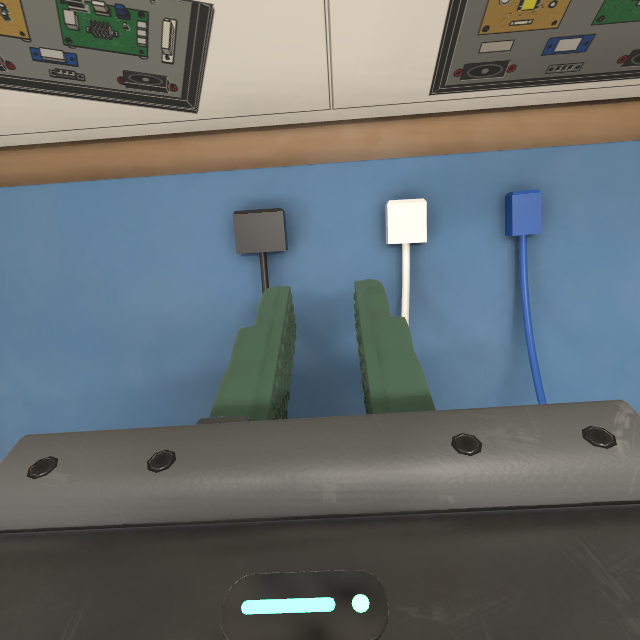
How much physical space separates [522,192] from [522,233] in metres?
0.02

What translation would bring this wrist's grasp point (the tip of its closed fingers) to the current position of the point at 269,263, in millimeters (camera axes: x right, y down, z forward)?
(-27, -23, 52)

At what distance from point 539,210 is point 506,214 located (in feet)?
0.05

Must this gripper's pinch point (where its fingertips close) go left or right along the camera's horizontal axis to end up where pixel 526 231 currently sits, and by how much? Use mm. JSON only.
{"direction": "right", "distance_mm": 95}

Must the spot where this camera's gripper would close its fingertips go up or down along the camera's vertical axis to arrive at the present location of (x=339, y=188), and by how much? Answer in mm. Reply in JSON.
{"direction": "up", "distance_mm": 58}

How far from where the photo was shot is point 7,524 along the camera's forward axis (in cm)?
6.4

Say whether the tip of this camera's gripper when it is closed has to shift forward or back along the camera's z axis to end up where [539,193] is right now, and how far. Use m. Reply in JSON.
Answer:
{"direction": "forward", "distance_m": 0.032}

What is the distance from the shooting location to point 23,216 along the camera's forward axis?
0.707 feet

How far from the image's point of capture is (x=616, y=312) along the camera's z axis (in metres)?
0.21

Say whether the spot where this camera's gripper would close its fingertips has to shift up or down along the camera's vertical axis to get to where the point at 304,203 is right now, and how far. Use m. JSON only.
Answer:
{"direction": "up", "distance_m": 0.052}

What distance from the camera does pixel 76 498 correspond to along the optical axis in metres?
0.07

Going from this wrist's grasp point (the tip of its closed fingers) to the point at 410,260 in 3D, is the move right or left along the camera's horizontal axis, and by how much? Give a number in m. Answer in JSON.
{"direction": "right", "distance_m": 0.043}

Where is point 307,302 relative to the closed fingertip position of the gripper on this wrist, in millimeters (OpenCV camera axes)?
(-8, -4, 56)

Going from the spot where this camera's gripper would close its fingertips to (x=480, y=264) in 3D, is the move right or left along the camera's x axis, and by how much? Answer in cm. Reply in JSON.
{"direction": "right", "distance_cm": 7.8}

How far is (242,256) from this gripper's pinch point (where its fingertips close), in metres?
0.07

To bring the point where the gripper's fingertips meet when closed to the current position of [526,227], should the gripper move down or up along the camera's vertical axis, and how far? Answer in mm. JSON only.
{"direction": "up", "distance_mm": 38}

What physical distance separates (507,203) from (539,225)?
18 millimetres

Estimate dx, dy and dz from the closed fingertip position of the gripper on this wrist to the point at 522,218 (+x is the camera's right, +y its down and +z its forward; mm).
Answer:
(92, -42, 35)

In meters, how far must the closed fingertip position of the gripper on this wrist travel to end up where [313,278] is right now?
0.06

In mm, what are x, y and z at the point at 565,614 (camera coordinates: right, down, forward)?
(27, 32, 46)
